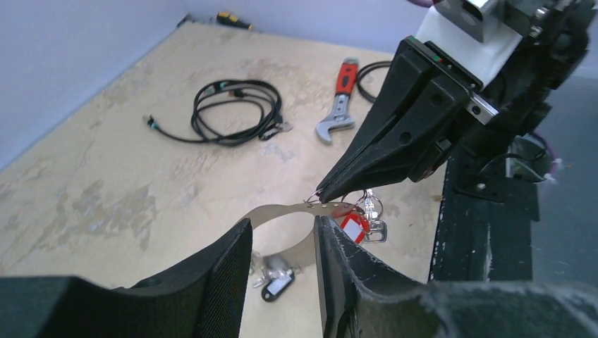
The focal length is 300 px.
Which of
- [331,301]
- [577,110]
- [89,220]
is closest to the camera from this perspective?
[331,301]

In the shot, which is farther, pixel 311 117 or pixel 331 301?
pixel 311 117

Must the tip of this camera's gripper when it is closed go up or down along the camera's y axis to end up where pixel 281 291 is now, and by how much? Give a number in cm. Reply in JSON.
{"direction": "down", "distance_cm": 12.3}

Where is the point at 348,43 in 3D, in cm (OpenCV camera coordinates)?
(11.2, -32.0, 75.3)

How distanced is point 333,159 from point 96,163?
16.02 inches

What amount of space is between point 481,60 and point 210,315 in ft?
0.652

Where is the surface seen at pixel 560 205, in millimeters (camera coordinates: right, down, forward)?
(356, 48, 415)

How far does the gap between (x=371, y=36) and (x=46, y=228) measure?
2.397ft

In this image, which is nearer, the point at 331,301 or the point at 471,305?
the point at 471,305

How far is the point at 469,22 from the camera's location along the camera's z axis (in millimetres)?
168

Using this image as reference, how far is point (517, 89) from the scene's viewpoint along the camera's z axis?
0.248 meters

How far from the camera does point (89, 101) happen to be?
0.630 metres

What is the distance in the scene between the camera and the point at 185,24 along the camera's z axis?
812mm

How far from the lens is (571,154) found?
1.534 feet

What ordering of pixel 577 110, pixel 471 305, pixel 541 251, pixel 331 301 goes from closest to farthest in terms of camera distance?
pixel 471 305 → pixel 331 301 → pixel 541 251 → pixel 577 110

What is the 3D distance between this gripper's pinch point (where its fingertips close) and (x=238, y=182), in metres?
0.343

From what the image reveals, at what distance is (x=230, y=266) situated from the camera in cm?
9.4

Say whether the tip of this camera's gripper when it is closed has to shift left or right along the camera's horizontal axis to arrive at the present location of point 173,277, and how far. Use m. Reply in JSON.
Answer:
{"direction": "left", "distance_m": 0.025}

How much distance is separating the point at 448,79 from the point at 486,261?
0.952 feet

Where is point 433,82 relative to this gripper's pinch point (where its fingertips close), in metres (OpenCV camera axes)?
(0.088, -0.079, 0.037)

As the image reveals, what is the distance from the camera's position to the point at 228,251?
97 mm

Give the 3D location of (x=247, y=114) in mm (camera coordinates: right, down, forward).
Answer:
(-106, -108, 574)

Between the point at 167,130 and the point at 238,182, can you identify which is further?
the point at 167,130

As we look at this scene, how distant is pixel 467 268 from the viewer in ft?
1.224

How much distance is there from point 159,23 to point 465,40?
0.825m

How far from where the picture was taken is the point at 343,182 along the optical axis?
23.0 cm

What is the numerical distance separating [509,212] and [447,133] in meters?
0.275
